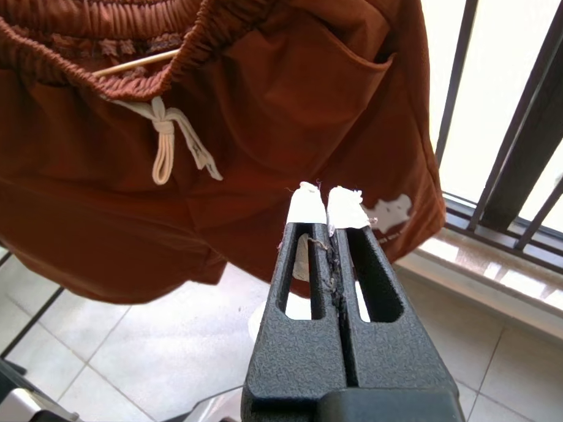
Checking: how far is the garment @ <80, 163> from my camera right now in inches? 14.1
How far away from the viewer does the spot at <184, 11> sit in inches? 11.4
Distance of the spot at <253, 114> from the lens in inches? 12.1
